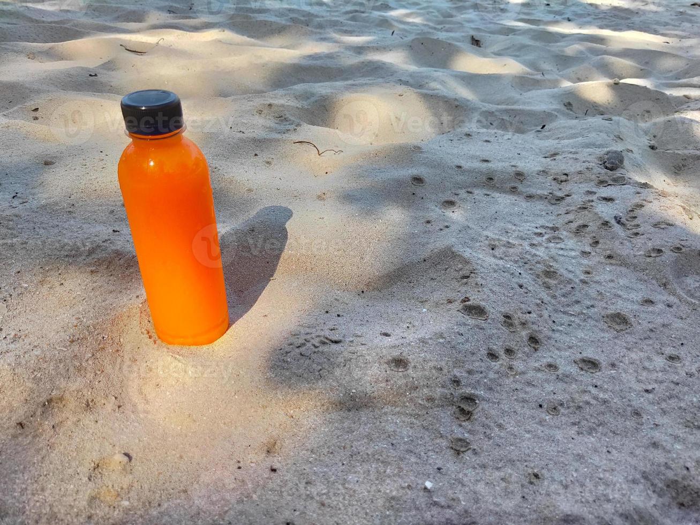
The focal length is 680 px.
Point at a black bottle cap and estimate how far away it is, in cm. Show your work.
Location: (152, 112)
Endpoints: (122, 111), (181, 114)
Span in the image = √((181 - 122)² + (114 - 111)²) = 59 px
Physical span ≈ 3.6 cm
Distance from the camera = focal length × physical span / span in the image = 680 × 3.6 / 59 = 41.5 cm
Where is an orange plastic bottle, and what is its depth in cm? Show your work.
Location: (173, 222)
Endpoints: (148, 89), (196, 344)
Span in the image = √((196 - 148)² + (344 - 89)²) = 259 px
Physical span ≈ 17.3 cm
Distance from the camera = focal length × physical span / span in the image = 680 × 17.3 / 259 = 45.4 cm
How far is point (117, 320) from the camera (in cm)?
52.6
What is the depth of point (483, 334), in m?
0.53
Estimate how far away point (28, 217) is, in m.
0.63
